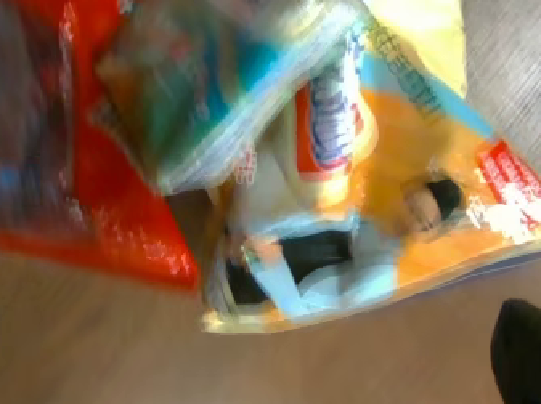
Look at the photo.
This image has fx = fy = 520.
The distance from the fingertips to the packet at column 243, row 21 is 2.4 inches.
